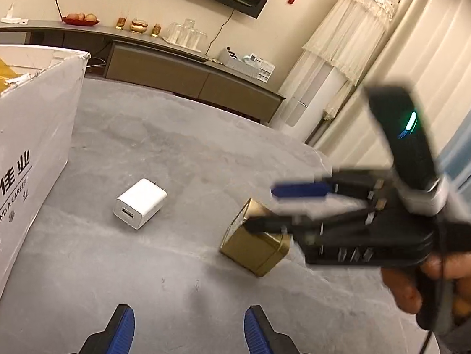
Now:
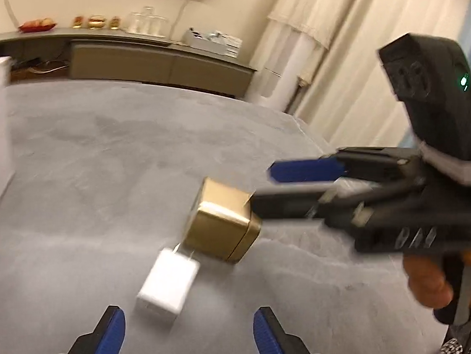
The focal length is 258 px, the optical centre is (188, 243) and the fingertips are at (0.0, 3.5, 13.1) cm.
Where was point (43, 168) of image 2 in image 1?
[96, 163]
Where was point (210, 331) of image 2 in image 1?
[233, 336]
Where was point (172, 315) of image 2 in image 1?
[203, 318]
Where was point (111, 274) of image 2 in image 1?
[158, 272]
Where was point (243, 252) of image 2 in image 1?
[269, 268]
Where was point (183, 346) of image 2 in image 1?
[207, 348]
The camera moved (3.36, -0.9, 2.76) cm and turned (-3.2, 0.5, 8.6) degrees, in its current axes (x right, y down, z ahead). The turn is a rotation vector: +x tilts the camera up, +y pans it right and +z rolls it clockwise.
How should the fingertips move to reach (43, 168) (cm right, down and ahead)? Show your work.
Match in image 1: (96, 163)
Lens distortion: too large to triangulate
Estimated depth ≈ 23.0 cm
Right of the camera ≈ -15.1 cm
Down from the camera ≈ -7.7 cm
From the fingertips = (right, down, depth) - fingertips = (-15.1, -7.7, 23.0) - (0.0, 3.5, 13.1) = (-15.1, -11.2, 9.9) cm
Between the fingers? no
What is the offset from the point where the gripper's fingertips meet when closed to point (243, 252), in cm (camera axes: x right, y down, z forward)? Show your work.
Match in image 1: (269, 268)
Lens distortion: too large to triangulate
Estimated depth ≈ 21.2 cm
Right of the camera = (x - centre x) * depth / focal length = (243 - 188) * 21.2 / 258 = 4.5 cm
Down from the camera = (y - centre y) * depth / focal length = (252 - 243) * 21.2 / 258 = 0.7 cm
From the fingertips = (right, down, depth) - fingertips = (4.5, 0.7, 21.2) - (0.0, 3.5, 13.1) = (4.5, -2.8, 8.1) cm
Between the fingers? no
